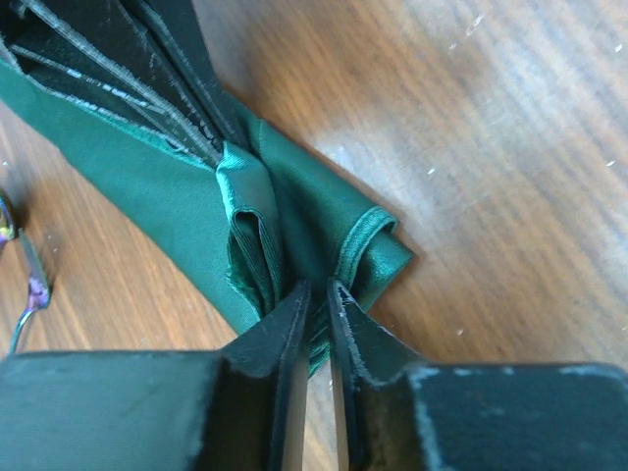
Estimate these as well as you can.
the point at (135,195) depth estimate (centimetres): 18.8
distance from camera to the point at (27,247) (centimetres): 25.4
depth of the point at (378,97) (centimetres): 14.4
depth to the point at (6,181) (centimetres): 26.8
